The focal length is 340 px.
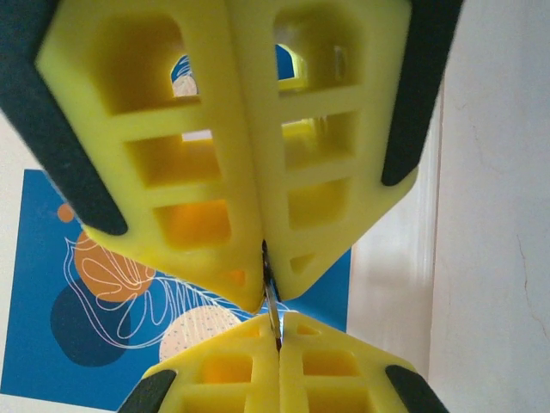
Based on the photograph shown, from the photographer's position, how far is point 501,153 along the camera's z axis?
1.135 ft

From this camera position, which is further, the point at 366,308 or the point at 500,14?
the point at 366,308

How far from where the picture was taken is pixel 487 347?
34.8cm

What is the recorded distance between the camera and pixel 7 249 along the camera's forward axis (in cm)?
60.0

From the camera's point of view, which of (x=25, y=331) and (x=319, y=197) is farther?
(x=25, y=331)

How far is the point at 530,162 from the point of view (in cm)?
29.6

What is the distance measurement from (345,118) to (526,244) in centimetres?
32.8

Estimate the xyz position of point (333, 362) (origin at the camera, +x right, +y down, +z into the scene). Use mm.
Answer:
(13, 34, 72)

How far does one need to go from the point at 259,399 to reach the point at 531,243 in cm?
32.3

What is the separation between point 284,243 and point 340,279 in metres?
0.52

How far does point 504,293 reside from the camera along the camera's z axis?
32.2 centimetres

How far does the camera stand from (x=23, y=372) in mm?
586

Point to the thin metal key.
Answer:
[271,311]

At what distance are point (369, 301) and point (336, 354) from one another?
0.51 meters

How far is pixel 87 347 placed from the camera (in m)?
0.58

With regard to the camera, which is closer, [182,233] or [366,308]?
[182,233]

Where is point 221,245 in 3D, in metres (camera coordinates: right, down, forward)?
(-0.009, 0.007, 0.056)

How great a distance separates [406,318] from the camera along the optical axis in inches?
20.87
